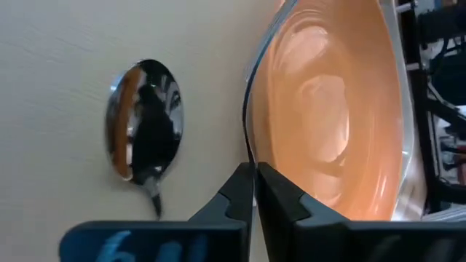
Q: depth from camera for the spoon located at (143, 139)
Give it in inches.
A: That's 4.2 inches.
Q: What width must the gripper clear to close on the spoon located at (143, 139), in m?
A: Around 0.034 metres, I'd say.
